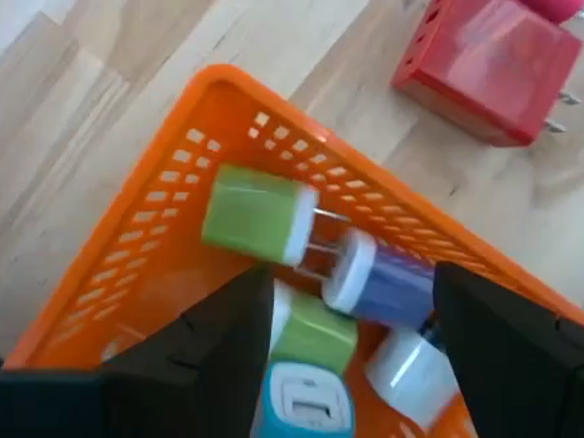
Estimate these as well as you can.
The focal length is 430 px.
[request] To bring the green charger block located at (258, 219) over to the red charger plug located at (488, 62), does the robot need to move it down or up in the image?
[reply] up
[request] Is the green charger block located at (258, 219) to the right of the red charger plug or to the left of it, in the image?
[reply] left
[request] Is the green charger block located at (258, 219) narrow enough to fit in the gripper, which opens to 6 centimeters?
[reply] yep
